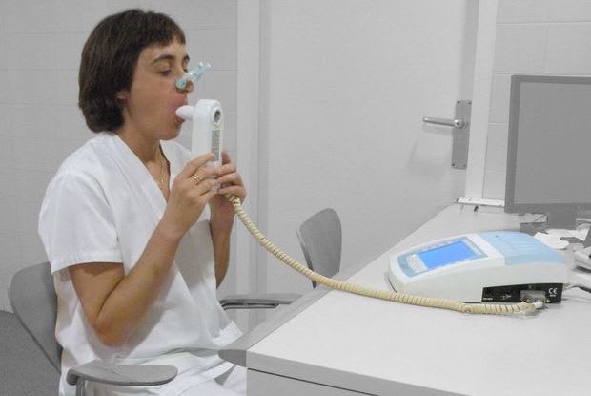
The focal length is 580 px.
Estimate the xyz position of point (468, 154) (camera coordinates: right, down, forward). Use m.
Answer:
(0.65, -0.17, 2.18)

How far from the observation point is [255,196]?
8.82 feet

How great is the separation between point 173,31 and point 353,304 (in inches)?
29.8

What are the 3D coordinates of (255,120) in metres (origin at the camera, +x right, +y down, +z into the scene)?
(-0.18, -0.35, 2.63)

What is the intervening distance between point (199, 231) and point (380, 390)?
74 centimetres

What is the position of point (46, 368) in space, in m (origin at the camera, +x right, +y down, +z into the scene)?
(-1.09, 0.75, 2.52)

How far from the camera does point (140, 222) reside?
1265 millimetres

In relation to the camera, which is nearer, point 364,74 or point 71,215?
point 71,215

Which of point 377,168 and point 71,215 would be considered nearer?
point 71,215

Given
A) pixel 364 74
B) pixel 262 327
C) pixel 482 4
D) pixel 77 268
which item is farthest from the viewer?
pixel 364 74

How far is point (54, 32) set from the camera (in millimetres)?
2902

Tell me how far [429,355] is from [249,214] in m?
1.87

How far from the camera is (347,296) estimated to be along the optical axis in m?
1.11

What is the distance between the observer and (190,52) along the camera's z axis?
8.63 ft

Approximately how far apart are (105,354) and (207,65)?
68cm

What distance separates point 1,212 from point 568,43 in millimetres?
2914

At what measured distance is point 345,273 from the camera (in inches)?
49.1

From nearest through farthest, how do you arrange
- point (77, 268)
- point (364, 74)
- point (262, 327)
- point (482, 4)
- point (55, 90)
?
point (262, 327)
point (77, 268)
point (482, 4)
point (364, 74)
point (55, 90)

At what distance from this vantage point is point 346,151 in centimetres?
249

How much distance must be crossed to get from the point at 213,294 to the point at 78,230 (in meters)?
0.37

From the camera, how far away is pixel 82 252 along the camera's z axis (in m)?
1.15

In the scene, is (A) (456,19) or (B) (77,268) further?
(A) (456,19)

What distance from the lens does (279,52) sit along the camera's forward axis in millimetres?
2570
